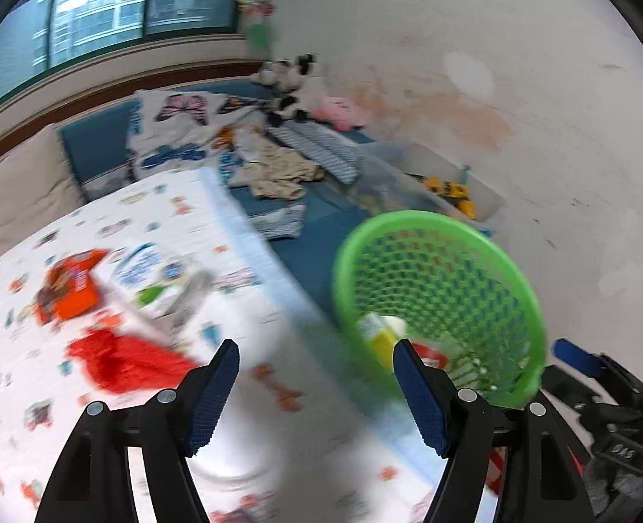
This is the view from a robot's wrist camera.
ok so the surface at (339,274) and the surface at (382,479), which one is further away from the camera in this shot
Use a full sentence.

Of the pair the surface at (339,274) and the surface at (382,479), the one farther out is the surface at (339,274).

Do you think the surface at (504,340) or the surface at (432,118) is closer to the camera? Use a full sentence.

In the comparison between the surface at (504,340) and the surface at (432,118), the closer to the camera is the surface at (504,340).

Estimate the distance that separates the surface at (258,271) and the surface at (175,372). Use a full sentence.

The vector from the surface at (258,271) to the surface at (175,372) has a length of 141 mm.

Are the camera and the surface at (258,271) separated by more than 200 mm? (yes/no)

yes

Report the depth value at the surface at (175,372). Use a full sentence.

The depth of the surface at (175,372) is 173 mm.

